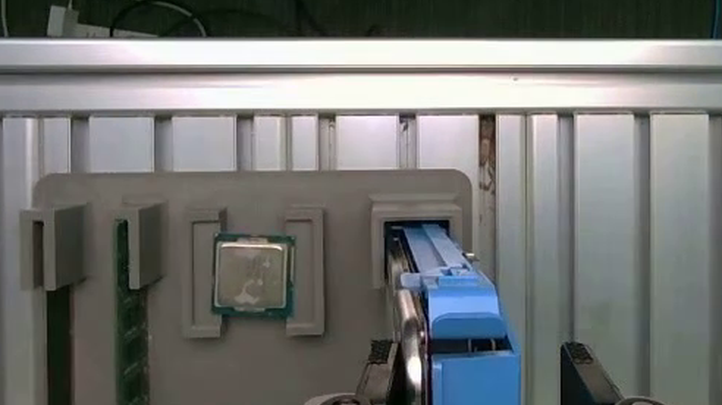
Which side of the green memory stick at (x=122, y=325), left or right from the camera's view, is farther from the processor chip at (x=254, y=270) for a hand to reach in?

left

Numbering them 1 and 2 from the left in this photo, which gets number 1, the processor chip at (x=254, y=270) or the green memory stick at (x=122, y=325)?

the green memory stick

